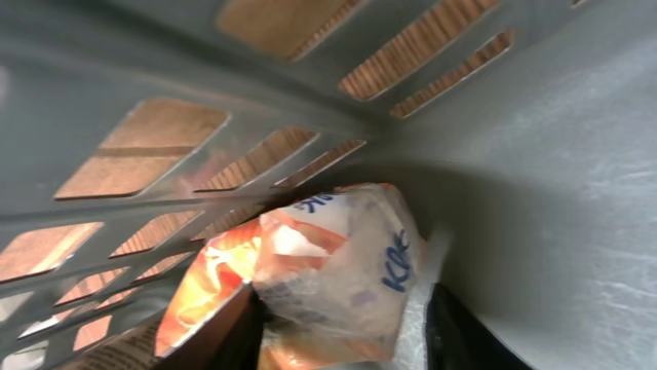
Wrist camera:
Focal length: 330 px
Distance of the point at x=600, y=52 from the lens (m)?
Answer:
Roughly 0.077 m
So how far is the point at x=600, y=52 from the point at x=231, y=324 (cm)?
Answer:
Roughly 10.3 cm
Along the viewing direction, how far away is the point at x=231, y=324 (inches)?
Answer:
Roughly 2.7 in
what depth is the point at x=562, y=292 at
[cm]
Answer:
Roughly 8.7 cm
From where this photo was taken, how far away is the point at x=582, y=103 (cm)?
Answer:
Roughly 7.9 cm
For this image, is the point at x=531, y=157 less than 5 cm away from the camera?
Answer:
No
